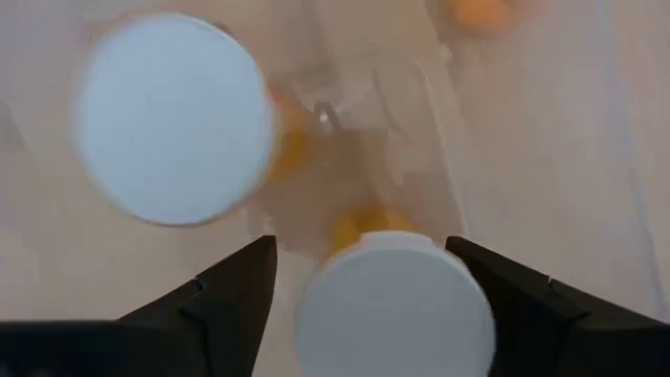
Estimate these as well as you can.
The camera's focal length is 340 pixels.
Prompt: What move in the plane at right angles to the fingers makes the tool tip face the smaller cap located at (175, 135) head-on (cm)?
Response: left 4.4 cm; up 4.1 cm

